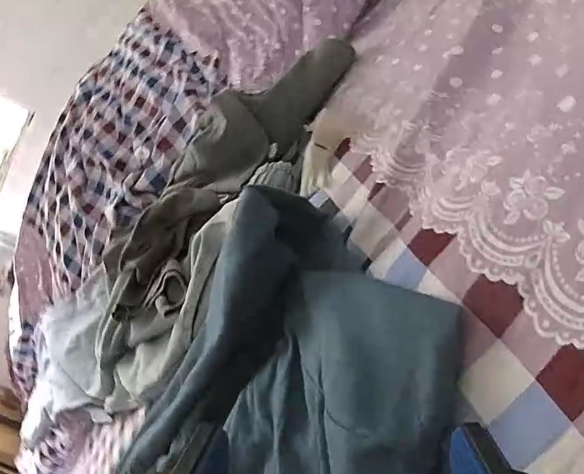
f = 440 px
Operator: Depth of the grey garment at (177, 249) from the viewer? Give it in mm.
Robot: 500 mm
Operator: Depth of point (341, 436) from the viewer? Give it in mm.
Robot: 154 mm
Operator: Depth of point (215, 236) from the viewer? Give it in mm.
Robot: 380 mm
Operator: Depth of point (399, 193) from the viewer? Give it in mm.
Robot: 262 mm
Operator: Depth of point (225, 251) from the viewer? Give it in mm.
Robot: 280 mm
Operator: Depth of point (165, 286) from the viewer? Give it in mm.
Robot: 438 mm
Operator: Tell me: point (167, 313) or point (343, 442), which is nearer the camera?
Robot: point (343, 442)
